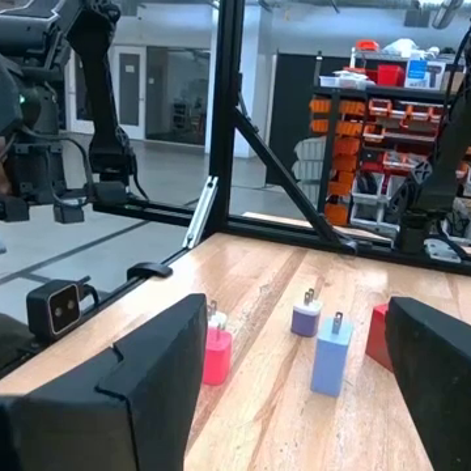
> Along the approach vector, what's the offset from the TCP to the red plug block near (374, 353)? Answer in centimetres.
28.0 centimetres more.
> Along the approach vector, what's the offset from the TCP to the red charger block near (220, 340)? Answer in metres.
Still 0.236 metres.
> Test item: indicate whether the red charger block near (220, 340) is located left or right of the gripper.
The red charger block near (220, 340)? left.
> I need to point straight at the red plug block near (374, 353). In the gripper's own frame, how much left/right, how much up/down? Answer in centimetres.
The sideways and vertical offset from the gripper's axis to the red plug block near (374, 353) is 11.8 centimetres to the right and 21.7 centimetres down.
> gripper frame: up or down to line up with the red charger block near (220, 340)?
In the gripper's frame, pointing straight at the red charger block near (220, 340) requires the gripper to move down.
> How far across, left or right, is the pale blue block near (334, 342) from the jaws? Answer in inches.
2.4 inches to the right to line up with the pale blue block near (334, 342).
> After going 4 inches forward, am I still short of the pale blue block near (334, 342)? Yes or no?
Yes
